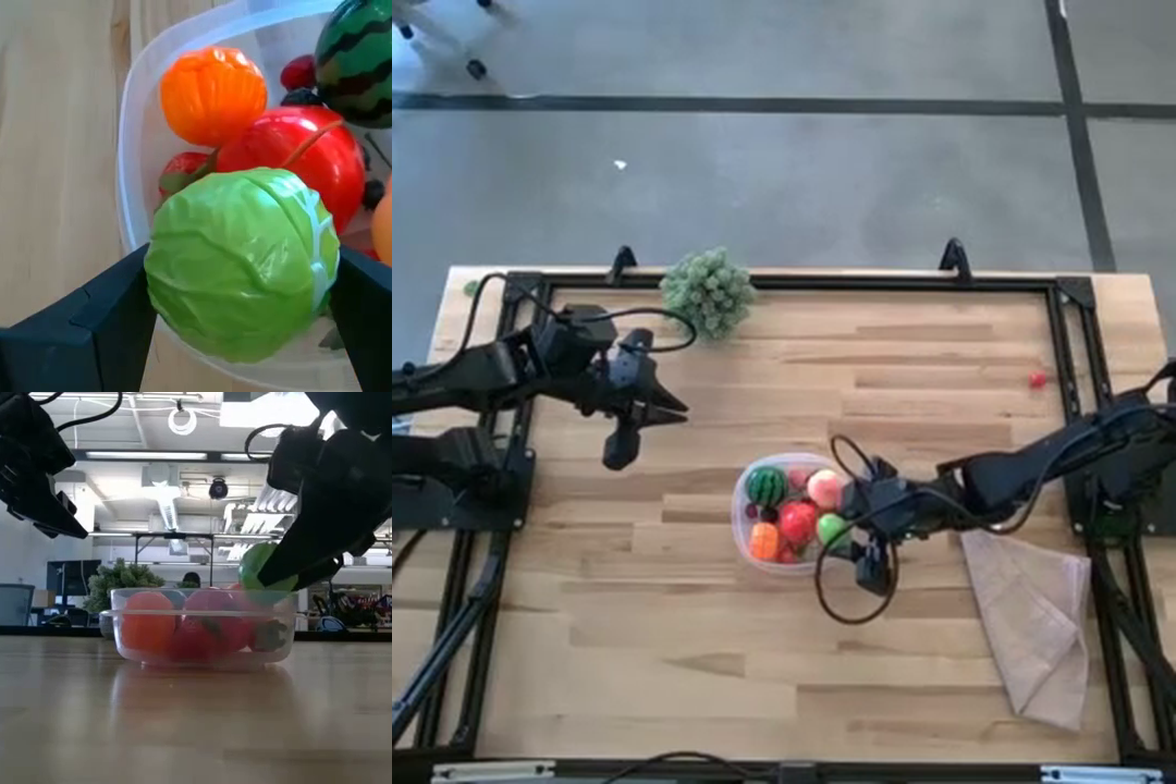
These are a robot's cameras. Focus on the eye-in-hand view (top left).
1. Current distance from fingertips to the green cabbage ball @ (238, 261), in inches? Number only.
1.4
